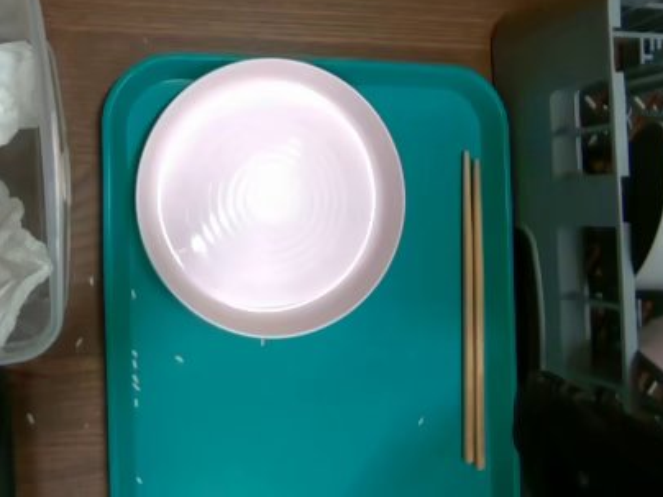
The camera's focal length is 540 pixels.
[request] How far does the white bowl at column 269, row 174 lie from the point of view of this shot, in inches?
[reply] 14.8 inches.
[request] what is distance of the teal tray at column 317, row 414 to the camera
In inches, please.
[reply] 15.1 inches.
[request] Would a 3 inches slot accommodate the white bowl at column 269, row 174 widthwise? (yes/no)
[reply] No.
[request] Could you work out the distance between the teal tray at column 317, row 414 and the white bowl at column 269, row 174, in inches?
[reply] 6.9 inches.
